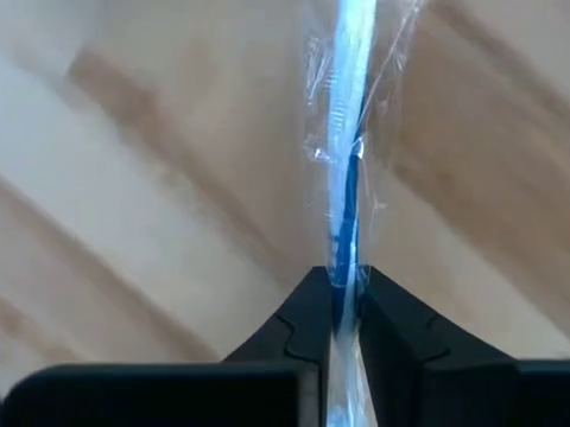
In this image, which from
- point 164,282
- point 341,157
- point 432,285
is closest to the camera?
point 341,157

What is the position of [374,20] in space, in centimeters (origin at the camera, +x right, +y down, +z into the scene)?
(2.2, -4.6, 9.1)

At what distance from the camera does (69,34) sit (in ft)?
0.368

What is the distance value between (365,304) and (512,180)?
5.3 centimetres

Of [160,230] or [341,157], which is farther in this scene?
[160,230]

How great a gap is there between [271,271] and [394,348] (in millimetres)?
61

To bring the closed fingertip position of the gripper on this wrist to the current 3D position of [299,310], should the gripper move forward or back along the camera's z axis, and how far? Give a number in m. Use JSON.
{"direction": "back", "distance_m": 0.033}

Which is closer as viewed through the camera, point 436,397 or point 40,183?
point 436,397

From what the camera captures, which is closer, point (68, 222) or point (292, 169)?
point (292, 169)

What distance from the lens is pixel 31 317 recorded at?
0.154 metres

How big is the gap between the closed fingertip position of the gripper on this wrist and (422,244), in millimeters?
24

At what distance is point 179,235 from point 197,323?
0.110 feet

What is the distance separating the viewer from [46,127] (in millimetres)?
124

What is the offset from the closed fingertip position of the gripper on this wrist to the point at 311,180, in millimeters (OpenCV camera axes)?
(-10, -28, 2)

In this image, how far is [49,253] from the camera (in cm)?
14.1

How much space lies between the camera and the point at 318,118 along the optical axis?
4.09 inches

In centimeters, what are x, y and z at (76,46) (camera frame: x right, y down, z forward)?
(-5.9, -4.7, 11.3)

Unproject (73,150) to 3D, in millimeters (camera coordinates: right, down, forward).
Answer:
(-66, -20, 125)

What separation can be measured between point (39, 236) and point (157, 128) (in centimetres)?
6.3

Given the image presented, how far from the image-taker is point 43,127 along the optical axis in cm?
12.4

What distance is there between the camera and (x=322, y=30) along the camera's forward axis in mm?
96

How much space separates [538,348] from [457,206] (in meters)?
0.053

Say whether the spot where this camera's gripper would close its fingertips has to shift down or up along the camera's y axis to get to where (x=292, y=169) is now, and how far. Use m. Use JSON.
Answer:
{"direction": "up", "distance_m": 0.031}

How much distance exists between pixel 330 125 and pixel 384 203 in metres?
0.029

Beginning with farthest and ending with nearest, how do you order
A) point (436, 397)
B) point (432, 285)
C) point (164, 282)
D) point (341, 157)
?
1. point (164, 282)
2. point (432, 285)
3. point (341, 157)
4. point (436, 397)

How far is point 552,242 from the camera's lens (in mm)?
100

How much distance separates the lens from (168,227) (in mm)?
127
